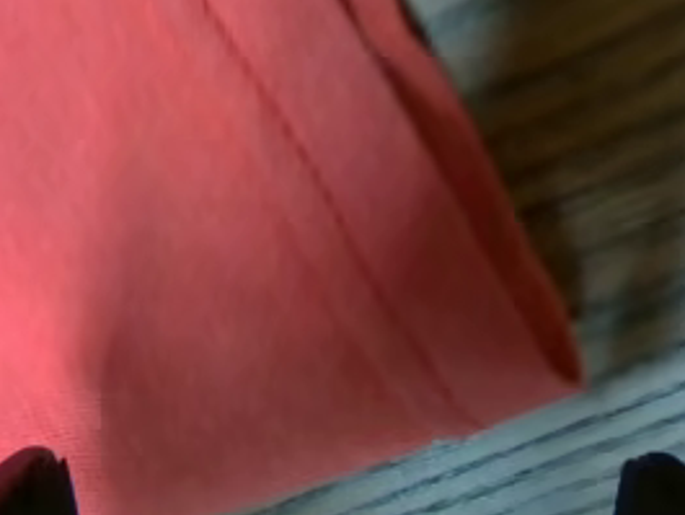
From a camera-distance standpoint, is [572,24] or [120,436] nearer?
[572,24]

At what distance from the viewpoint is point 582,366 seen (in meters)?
0.111

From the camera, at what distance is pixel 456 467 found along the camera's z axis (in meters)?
0.121

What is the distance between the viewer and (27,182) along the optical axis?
0.111m

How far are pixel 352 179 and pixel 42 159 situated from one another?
0.041 m

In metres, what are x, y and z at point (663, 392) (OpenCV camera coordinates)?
(0.042, 0.017, 0.112)

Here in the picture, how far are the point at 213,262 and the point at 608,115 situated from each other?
5.3 cm

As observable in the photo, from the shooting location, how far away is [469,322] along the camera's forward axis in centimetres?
11.0

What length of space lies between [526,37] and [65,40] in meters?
0.056

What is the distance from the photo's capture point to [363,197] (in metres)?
0.105

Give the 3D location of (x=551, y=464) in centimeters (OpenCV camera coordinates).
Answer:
(2.9, 2.8, 11.9)

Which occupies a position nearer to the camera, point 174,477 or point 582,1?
point 582,1

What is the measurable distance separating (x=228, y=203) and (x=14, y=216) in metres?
0.030

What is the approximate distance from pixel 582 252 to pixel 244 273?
4.3 centimetres

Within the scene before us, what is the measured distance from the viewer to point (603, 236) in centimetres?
10.3

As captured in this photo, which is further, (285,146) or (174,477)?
(174,477)

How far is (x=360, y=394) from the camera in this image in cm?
11.7

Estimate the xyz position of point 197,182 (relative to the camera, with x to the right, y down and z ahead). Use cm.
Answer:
(-1.9, -1.0, 10.7)

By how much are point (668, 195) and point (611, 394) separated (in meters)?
0.029

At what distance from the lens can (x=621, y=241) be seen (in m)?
0.103

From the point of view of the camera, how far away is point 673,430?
114 millimetres
